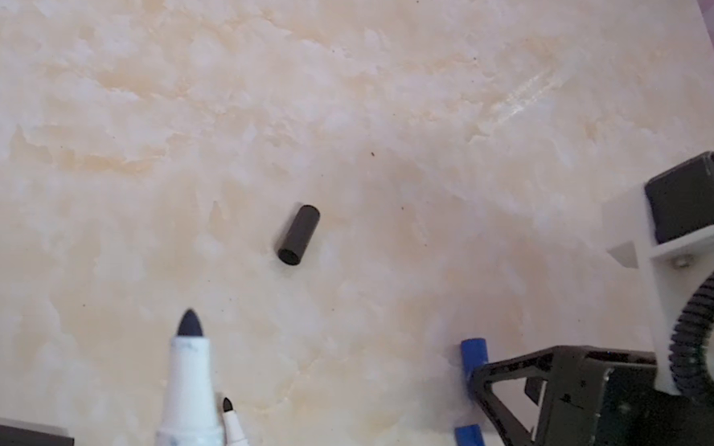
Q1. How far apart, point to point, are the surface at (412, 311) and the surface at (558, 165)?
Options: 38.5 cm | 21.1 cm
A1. 21.1 cm

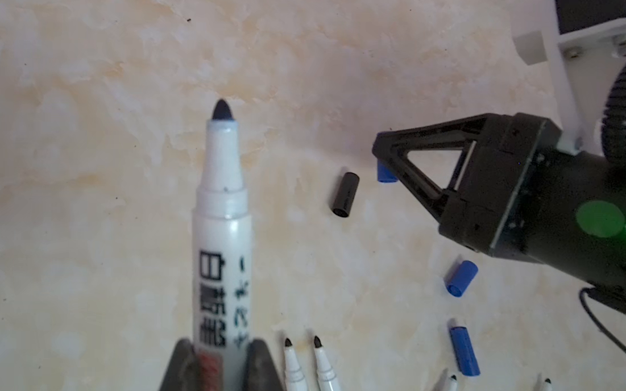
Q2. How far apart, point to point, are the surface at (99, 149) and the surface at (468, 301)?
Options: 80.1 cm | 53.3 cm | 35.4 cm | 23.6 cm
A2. 35.4 cm

